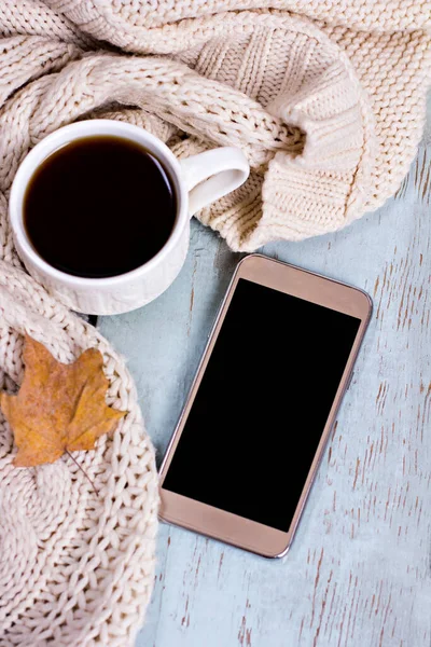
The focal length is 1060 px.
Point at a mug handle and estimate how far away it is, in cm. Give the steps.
Position in the image: (213, 175)
Opposite edges: (189, 192), (244, 154)
Size in the image = √((244 - 189)² + (192 - 154)²) = 67 px
True size ≈ 3.2 cm
Depth = focal length × true size / size in the image = 1060 × 3.2 / 67 = 50.6 cm
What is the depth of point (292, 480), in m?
0.563
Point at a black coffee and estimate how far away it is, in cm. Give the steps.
Position in the image: (99, 207)
Opposite edges: (25, 224), (174, 190)
Size in the image = √((174 - 25)² + (224 - 190)²) = 153 px
True size ≈ 7.4 cm
Depth = focal length × true size / size in the image = 1060 × 7.4 / 153 = 51.3 cm
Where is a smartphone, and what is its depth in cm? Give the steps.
Position in the image: (263, 405)
Opposite edges: (216, 537), (310, 272)
Size in the image = √((310 - 216)² + (537 - 272)²) = 281 px
True size ≈ 15.1 cm
Depth = focal length × true size / size in the image = 1060 × 15.1 / 281 = 57.0 cm
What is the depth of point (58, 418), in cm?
53.1
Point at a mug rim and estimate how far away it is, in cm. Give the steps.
Position in the image: (73, 136)
Opposite edges: (9, 205), (183, 183)
Size in the image = √((183 - 9)² + (205 - 183)²) = 175 px
True size ≈ 8.3 cm
Depth = focal length × true size / size in the image = 1060 × 8.3 / 175 = 50.3 cm
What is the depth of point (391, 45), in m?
0.564
